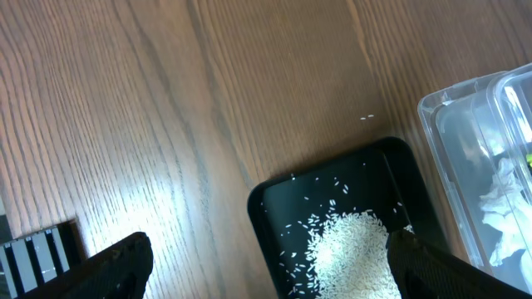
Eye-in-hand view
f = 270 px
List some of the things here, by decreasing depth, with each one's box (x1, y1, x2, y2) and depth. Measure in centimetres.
- black tray: [248, 137, 448, 298], 32.1 cm
- white crumpled tissue: [479, 158, 532, 292], 29.5 cm
- clear plastic container: [418, 64, 532, 294], 28.0 cm

